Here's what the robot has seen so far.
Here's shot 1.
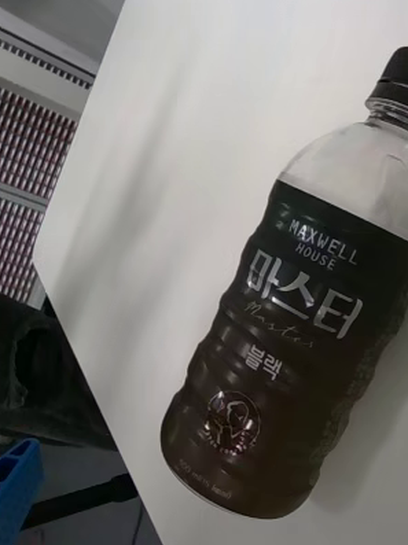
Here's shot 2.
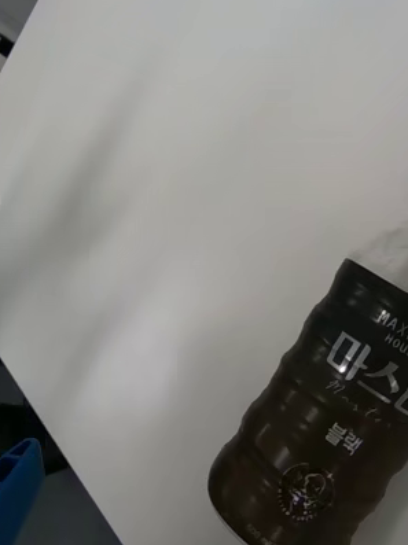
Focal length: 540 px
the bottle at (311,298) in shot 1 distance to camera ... 18.5 centimeters
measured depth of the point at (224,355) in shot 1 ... 20.4 centimeters
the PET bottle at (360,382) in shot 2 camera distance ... 20.2 centimeters
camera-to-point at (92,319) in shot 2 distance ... 44.6 centimeters
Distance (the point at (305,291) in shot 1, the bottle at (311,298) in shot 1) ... 0.3 centimeters
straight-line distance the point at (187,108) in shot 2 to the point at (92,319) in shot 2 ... 19.0 centimeters
